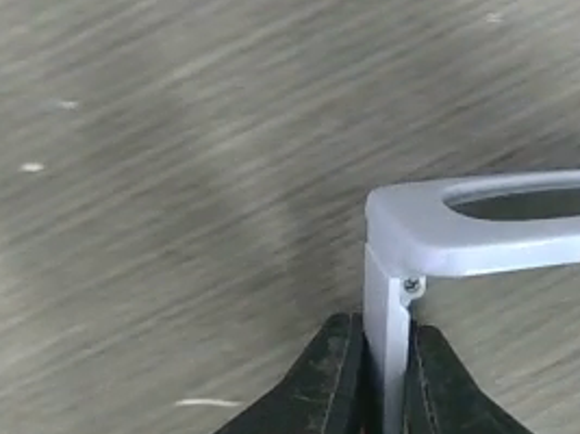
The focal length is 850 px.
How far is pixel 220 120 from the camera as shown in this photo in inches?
5.45

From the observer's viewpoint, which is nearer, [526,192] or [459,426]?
[459,426]

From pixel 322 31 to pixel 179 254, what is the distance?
4.4 centimetres

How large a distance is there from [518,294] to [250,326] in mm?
48

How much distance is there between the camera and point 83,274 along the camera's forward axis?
14.4 cm

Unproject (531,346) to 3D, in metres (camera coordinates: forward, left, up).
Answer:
(0.154, -0.045, -0.024)

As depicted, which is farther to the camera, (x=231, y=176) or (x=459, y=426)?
(x=231, y=176)

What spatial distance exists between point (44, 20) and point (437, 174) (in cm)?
6.6

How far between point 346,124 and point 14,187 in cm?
5.3

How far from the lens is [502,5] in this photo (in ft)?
0.45

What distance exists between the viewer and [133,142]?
0.14 m

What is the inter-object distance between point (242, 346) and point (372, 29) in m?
0.06

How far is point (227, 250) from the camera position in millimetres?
145

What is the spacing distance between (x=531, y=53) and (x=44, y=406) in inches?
4.01

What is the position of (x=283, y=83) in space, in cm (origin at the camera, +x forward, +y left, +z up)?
(13.7, 0.1, 2.1)

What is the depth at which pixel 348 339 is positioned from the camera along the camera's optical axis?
129 mm

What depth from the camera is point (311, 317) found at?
5.87 inches

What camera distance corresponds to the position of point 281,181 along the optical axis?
0.14 m

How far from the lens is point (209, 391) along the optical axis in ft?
0.50

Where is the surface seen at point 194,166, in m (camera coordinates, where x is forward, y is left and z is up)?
(0.140, 0.015, 0.008)
